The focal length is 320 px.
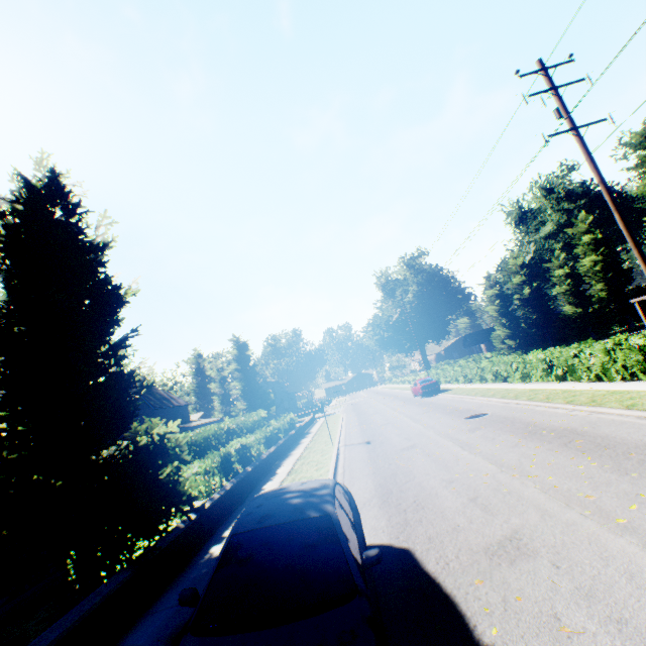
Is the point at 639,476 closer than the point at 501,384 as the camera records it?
Yes

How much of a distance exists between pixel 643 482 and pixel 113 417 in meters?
10.4

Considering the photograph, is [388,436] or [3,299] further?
[388,436]

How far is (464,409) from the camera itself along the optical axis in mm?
17594

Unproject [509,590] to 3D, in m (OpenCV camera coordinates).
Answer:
(2.31, 3.32, 4.00)

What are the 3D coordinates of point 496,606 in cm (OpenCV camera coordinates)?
(205, 336, 383)

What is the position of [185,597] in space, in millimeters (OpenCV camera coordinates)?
(-1459, 2902, 3420)

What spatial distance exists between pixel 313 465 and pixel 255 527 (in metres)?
10.5

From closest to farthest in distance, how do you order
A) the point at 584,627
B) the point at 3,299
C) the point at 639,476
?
the point at 584,627
the point at 639,476
the point at 3,299

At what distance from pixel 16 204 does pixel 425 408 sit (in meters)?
22.4

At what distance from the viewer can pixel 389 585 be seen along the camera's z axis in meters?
4.77

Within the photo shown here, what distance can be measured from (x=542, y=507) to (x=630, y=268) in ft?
167

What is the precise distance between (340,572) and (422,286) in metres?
60.1

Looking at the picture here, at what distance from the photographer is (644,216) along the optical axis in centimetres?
5538

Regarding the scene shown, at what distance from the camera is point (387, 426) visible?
1928 centimetres

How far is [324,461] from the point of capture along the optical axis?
14.0 metres

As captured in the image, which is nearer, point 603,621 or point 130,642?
point 603,621

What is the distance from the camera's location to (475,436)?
37.6ft

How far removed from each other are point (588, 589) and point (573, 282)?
51072 mm

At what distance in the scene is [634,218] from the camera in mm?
56344

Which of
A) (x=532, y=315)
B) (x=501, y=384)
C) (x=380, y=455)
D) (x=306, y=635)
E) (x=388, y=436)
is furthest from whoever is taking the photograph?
(x=532, y=315)

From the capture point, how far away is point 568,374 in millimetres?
15859

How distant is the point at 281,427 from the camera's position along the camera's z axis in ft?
77.7
